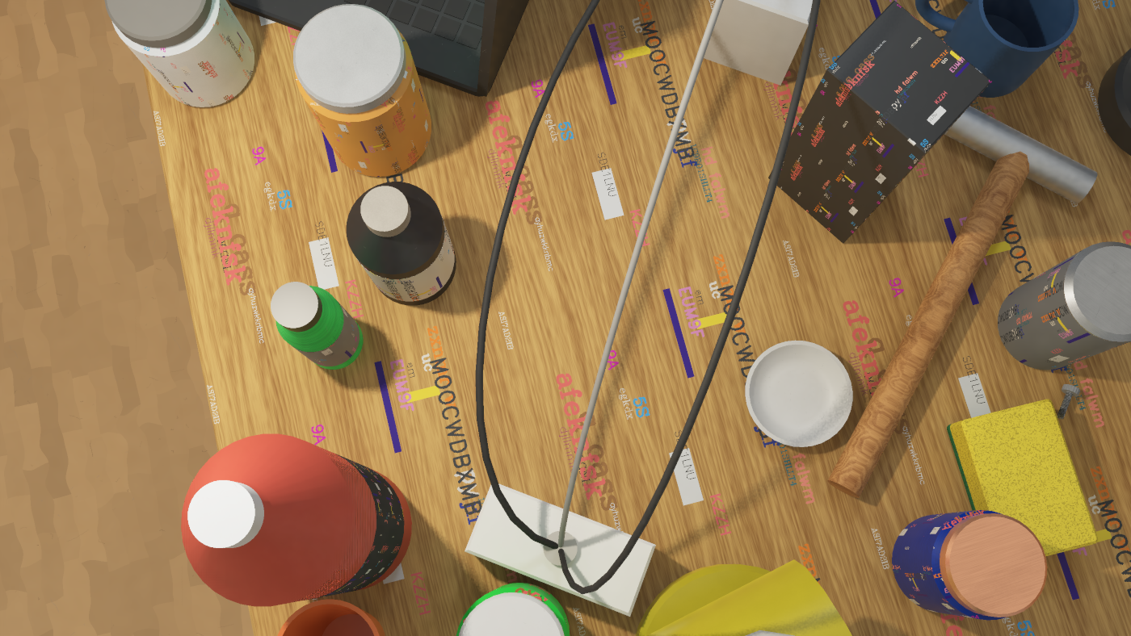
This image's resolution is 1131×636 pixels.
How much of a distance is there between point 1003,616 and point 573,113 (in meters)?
0.466

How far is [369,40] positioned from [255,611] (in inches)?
15.88

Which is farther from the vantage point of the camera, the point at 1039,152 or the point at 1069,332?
the point at 1039,152

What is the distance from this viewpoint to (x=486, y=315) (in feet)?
2.247

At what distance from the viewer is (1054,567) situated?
805 mm

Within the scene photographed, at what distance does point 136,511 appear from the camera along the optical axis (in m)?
1.467

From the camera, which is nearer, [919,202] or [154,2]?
[154,2]

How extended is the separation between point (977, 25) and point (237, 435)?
2.002 ft

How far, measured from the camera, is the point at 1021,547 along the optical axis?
695mm

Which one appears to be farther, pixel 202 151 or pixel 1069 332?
pixel 202 151

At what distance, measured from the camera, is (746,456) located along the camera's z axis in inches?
32.32

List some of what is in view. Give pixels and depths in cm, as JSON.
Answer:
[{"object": "bottle", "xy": [317, 325], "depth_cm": 73.1}, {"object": "bolt", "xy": [1067, 399], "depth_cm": 82.1}]

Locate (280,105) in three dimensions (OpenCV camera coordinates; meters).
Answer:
(-0.220, -0.165, 0.876)

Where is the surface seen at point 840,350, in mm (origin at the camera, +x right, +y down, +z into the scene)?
(203, 24, 837)

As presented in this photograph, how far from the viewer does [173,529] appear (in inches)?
57.58

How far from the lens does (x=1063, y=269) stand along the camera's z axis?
2.413 ft

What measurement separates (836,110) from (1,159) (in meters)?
1.286

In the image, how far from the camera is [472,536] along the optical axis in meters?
0.761
